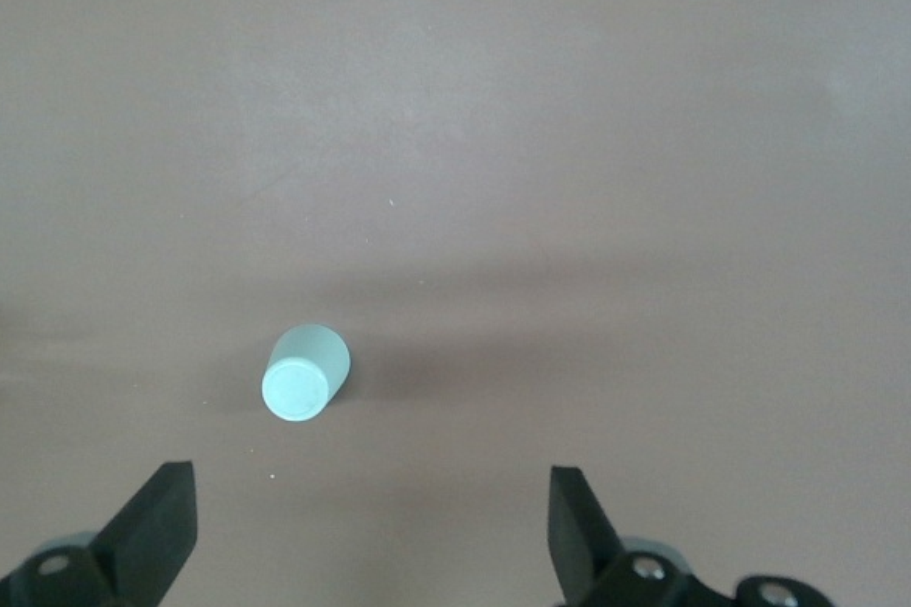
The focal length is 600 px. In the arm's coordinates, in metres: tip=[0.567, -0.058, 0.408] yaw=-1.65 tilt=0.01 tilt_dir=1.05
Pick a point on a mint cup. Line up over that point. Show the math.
Mint cup: pixel (309, 360)
Spot straight below the gripper: (406, 275)
Offset right in the picture ≈ -0.081 m
Offset up in the picture ≈ -0.060 m
Picture right, in the arm's axes = (cos(yaw), sin(yaw)) = (cos(-1.65), sin(-1.65)) = (-0.079, -0.997)
Picture up, in the arm's axes = (-sin(yaw), cos(yaw)) = (0.997, -0.079)
Move = offset right × picture right + offset up × picture up = -0.081 × (-0.079, -0.997) + (-0.060) × (0.997, -0.079) = (-0.053, 0.085) m
Goal = tip + move = (0.567, -0.058) + (-0.053, 0.085) = (0.514, 0.027) m
Length of the move = √((-0.053)² + 0.085²) = 0.100 m
Lined up already (within 0.02 m)? 0.100 ≥ 0.02, so no
